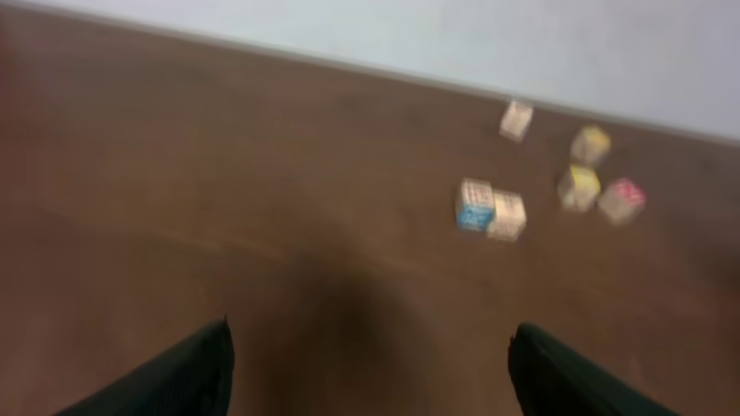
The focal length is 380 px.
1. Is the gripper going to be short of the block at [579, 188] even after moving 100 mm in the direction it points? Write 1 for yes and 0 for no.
1
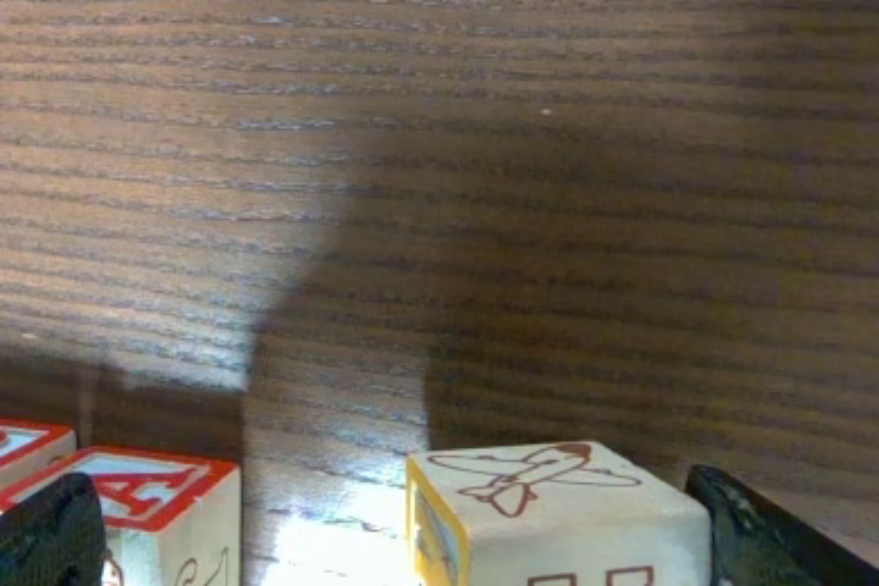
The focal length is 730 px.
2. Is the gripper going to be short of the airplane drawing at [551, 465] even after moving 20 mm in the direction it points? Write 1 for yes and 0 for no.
0
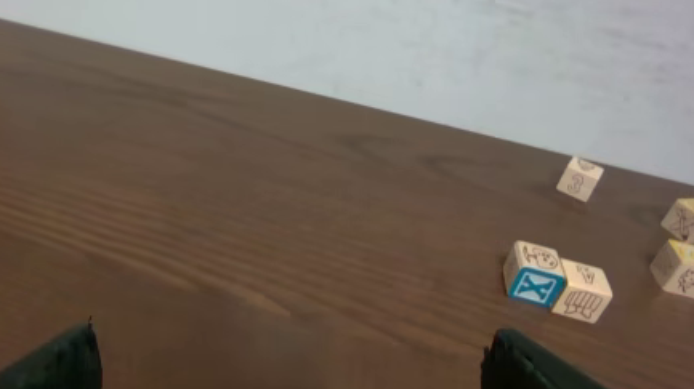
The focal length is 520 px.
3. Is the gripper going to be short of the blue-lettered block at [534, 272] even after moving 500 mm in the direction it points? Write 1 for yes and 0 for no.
0
